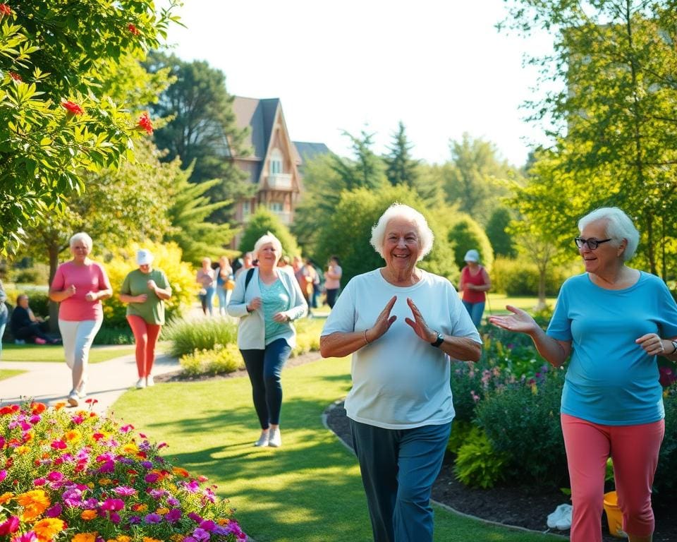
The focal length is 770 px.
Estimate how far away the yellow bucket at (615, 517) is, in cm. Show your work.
Opposite edges: (608, 492), (619, 537)
Real span ≈ 31.4 cm
Span in pixels = sqrt((619 - 608)^2 + (537 - 492)^2) = 46 px
Depth = focal length * real span / span in pixels = 770 * 31.4 / 46 = 525.6 cm
